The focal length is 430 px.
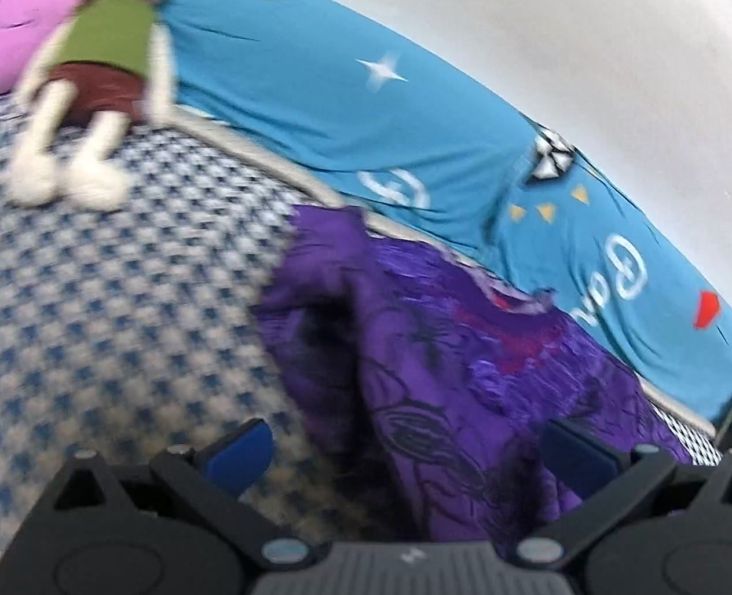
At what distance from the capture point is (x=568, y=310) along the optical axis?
48.5 centimetres

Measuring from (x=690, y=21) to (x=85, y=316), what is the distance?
2.285 feet

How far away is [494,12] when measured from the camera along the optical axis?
0.422 meters

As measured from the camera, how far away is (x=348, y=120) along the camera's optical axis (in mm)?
423

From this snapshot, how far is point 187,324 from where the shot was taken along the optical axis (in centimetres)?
26.5

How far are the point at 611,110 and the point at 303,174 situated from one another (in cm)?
39.3

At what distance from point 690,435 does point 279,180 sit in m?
0.658

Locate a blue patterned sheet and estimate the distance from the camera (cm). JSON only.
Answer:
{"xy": [403, 115], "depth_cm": 41.7}

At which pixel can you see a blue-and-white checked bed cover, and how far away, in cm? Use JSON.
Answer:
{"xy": [84, 300], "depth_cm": 23.9}

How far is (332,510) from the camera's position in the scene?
228 mm

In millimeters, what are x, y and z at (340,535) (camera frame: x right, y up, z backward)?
(-17, -134, -218)

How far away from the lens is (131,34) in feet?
1.007

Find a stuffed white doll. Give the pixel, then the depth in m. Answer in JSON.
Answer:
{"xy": [96, 62], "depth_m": 0.286}

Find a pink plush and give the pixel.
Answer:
[9,16]

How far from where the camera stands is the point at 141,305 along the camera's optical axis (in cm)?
25.3

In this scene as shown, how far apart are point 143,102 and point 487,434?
411 millimetres

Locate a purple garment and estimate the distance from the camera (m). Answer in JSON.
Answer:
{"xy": [432, 340], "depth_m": 0.292}

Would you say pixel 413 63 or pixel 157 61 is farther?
pixel 413 63

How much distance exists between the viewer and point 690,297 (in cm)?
46.9

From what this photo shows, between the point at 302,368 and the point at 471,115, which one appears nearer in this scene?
the point at 302,368

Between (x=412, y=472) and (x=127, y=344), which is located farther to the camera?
(x=127, y=344)

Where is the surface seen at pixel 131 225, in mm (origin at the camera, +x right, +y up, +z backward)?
(-181, 57, -295)
